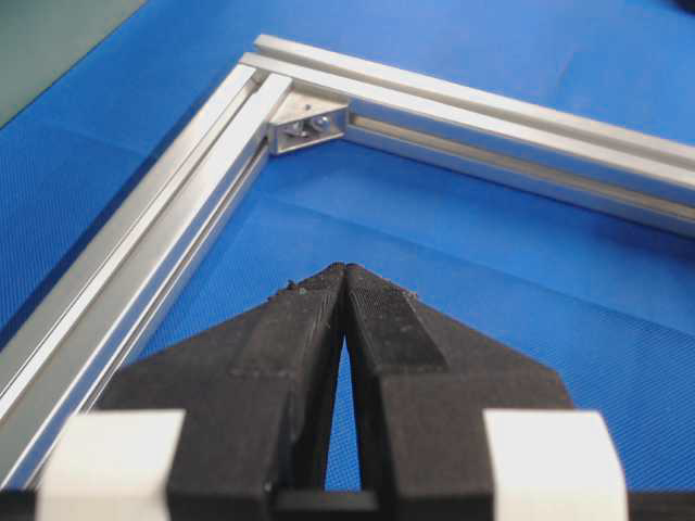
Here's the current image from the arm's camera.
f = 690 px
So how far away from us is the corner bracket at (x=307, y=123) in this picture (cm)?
33.0 cm.
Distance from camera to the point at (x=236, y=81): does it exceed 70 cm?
no
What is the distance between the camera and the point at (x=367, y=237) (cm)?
I'd estimate 29.9 cm.
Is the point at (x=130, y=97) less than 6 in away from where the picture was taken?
no
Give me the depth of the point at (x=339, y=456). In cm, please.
That's 23.0 cm.
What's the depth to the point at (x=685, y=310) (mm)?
Looks like 282 mm.
